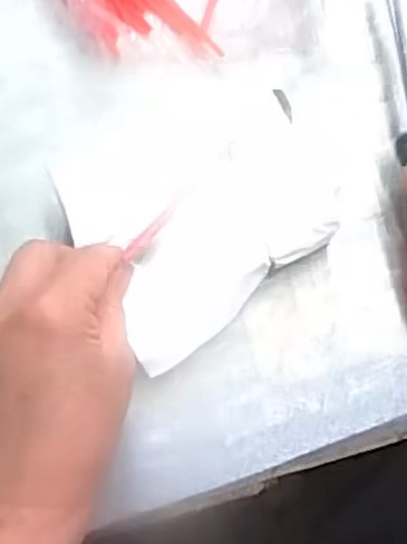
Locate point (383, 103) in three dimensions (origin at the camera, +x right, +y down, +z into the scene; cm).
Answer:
(10.3, -9.6, 42.6)

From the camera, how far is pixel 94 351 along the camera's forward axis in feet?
0.99

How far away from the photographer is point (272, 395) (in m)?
0.38

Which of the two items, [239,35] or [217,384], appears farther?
[239,35]

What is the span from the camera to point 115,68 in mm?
431

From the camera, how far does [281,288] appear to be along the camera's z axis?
0.40m

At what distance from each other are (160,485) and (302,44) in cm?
25.3

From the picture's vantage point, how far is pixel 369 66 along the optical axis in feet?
1.42

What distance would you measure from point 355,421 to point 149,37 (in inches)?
9.30

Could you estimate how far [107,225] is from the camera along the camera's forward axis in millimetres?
377

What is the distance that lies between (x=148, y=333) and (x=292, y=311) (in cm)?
7.9

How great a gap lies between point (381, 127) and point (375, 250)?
7.2 cm

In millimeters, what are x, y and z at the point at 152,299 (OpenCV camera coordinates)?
(-24, 12, 366)

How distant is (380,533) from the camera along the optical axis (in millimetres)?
442

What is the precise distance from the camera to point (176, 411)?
382mm

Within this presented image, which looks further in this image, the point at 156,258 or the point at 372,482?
the point at 372,482

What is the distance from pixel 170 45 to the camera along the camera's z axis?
1.405 feet

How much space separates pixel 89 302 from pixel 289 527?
0.709 ft

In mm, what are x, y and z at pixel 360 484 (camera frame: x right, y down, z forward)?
(89, 118, 450)

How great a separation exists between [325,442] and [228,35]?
0.758ft
